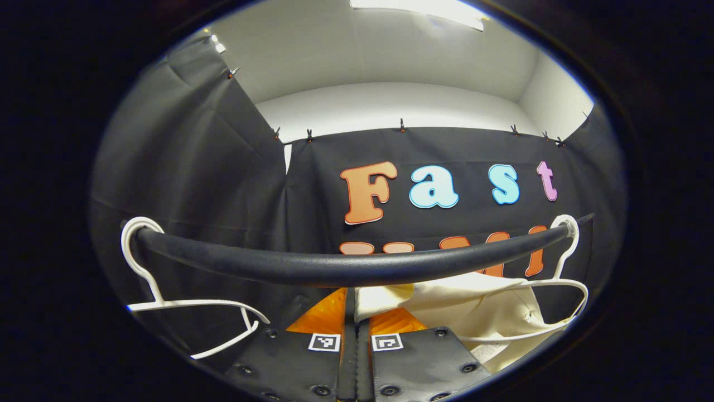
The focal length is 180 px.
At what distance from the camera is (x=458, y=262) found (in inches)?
2.84

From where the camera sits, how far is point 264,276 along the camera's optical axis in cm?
6.5

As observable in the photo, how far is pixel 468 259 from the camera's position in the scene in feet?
0.24

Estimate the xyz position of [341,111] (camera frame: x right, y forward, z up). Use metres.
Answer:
(-0.120, 1.236, 0.815)

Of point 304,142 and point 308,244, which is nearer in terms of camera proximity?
point 308,244

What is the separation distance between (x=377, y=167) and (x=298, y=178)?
455mm

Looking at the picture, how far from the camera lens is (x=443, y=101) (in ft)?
3.63

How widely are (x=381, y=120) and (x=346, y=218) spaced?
2.667ft

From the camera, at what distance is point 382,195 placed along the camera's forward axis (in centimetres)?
83.3

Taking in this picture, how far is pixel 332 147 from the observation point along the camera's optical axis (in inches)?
41.23

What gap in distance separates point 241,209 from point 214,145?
0.30 metres

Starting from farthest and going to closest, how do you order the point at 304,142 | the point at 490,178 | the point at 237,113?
the point at 304,142 → the point at 490,178 → the point at 237,113

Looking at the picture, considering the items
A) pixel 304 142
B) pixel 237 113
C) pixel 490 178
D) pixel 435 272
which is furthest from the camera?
pixel 304 142

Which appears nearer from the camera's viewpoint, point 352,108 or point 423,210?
point 423,210

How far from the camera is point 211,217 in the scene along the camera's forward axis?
0.43 metres

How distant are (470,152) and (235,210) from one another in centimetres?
115.0

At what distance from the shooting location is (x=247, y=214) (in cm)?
63.2

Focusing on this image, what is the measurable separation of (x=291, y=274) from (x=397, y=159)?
0.93 meters

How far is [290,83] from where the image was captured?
141.6 cm

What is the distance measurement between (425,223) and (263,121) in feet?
3.42

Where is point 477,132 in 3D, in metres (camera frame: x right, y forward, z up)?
(0.725, 0.811, 0.480)

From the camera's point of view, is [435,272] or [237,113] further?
[237,113]

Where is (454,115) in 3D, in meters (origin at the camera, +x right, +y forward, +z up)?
(0.727, 1.037, 0.738)
